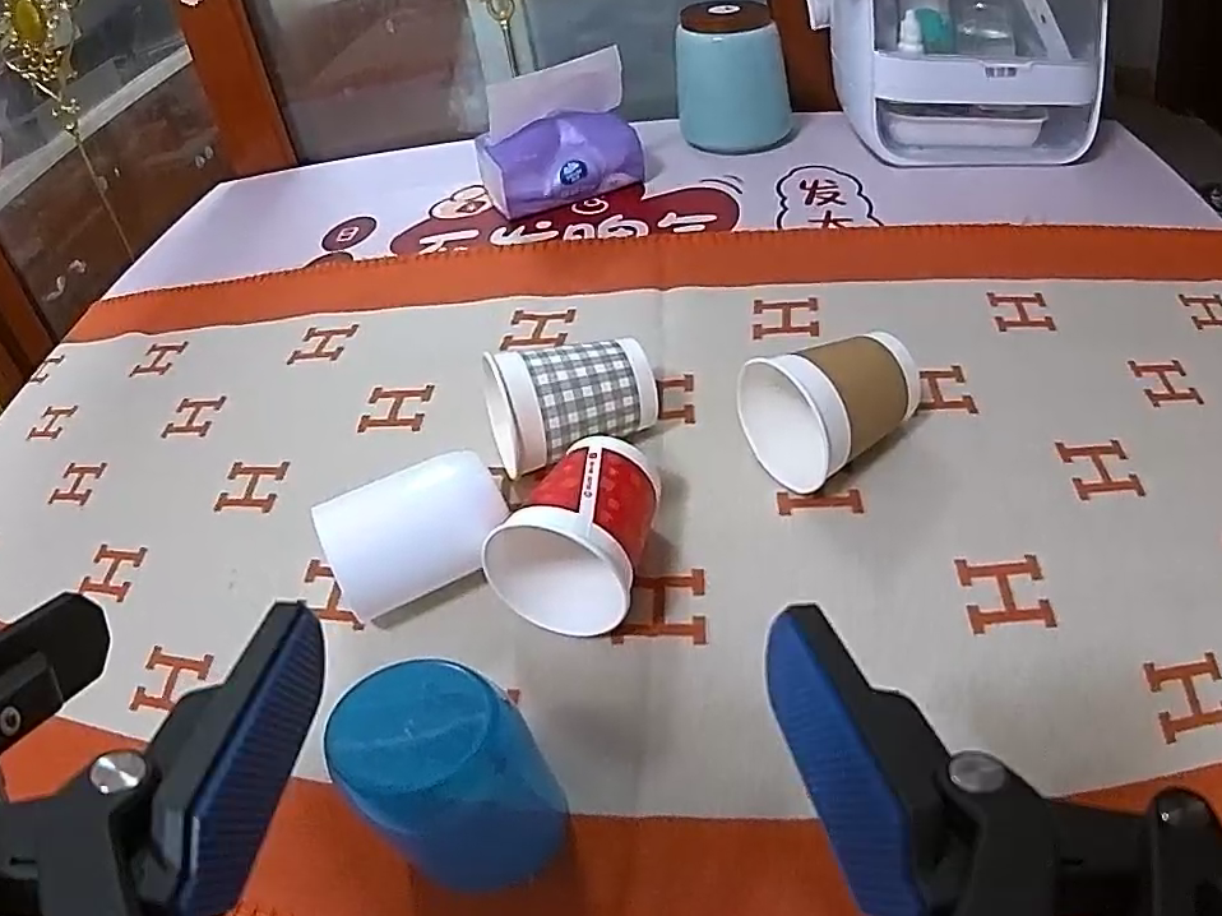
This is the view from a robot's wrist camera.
**Question:** With two side-by-side cameras at this spot, which would have the bigger pixel offset between views: the blue plastic cup at x=431, y=754 or the white plastic cup at x=403, y=535?
**Answer:** the blue plastic cup

**Question:** If the screen darkens row by row starting at the bottom, which of the white plastic cup at x=403, y=535 or the blue plastic cup at x=431, y=754 goes dark first?
**Answer:** the blue plastic cup

**Question:** When adding a border on one side to centre the white plastic cup at x=403, y=535, which side gets the border, right or left?
**Answer:** left

